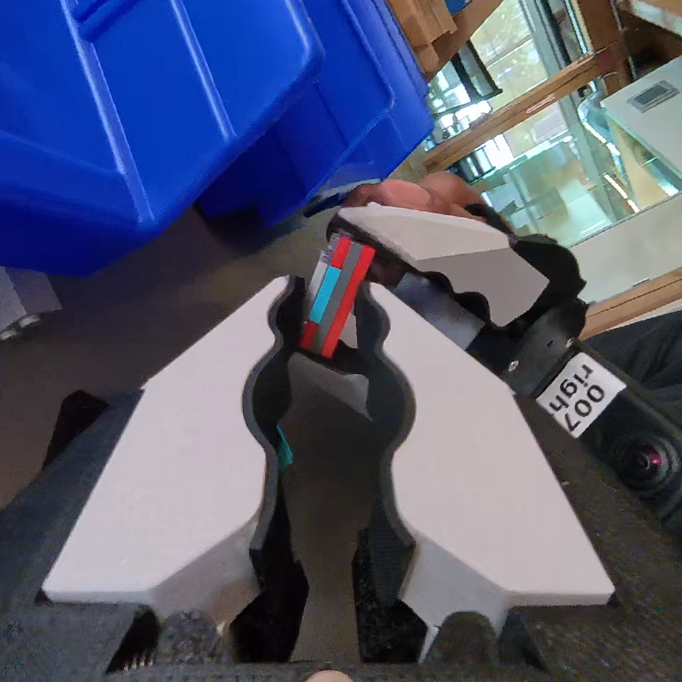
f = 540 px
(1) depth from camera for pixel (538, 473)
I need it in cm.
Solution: 8cm
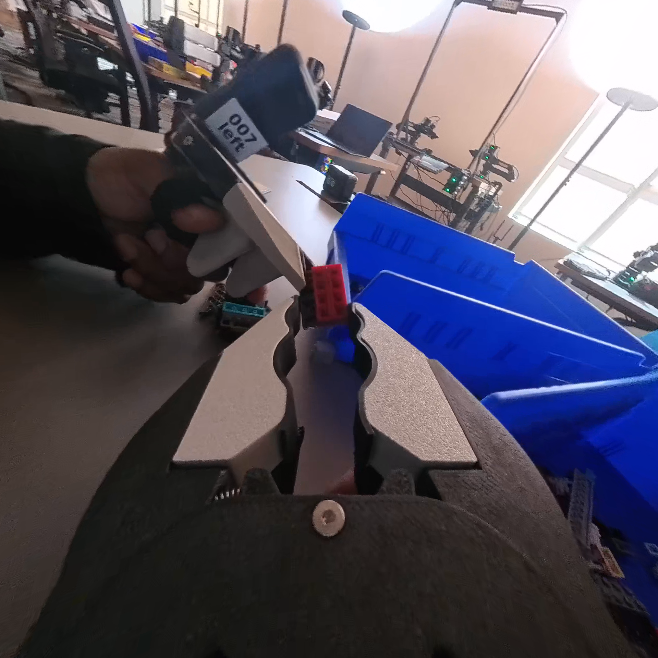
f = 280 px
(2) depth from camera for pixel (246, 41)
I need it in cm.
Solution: 413cm
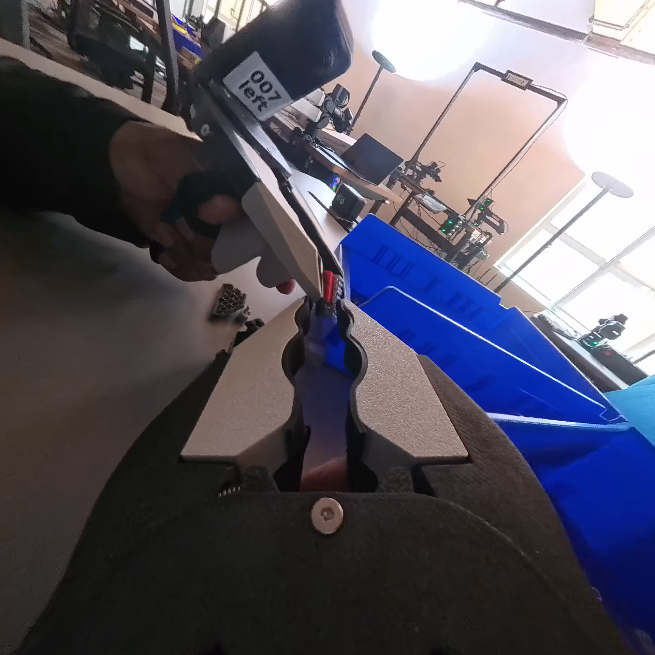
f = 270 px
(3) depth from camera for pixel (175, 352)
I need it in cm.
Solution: 19cm
